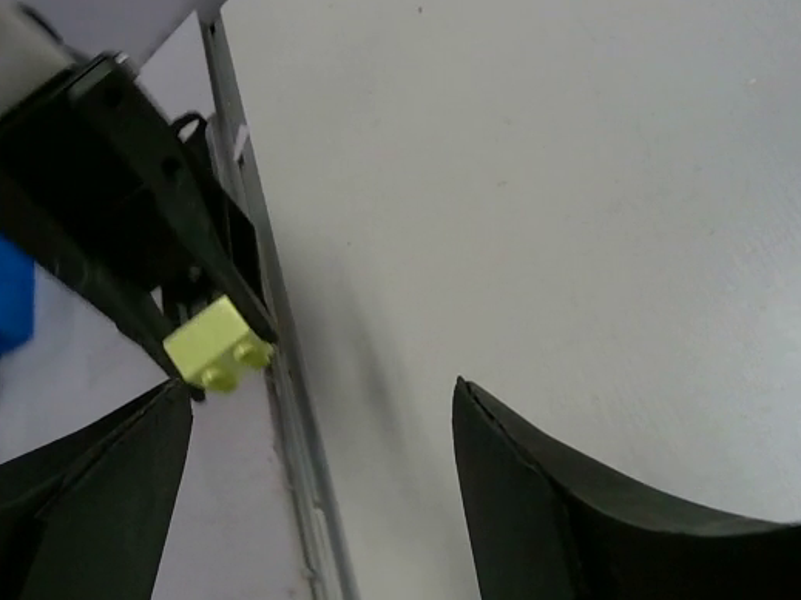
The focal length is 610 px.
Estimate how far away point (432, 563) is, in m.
0.382
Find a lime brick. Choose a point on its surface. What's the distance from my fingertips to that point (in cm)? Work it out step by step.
Where the fingertips would meet: at (322, 392), depth ≈ 14.9 cm
Lime brick: at (219, 350), depth ≈ 23.7 cm
Forward = object depth − fingertip depth = 23.7 − 14.9 = 8.8 cm
Right of the fingertips ≈ -4.4 cm
Down from the fingertips ≈ -0.7 cm
Distance = √(forward² + right² + down²) = √(8.8² + (-4.4)² + (-0.7)²) = 9.9 cm
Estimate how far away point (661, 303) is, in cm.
33.7
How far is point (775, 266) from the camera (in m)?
0.307
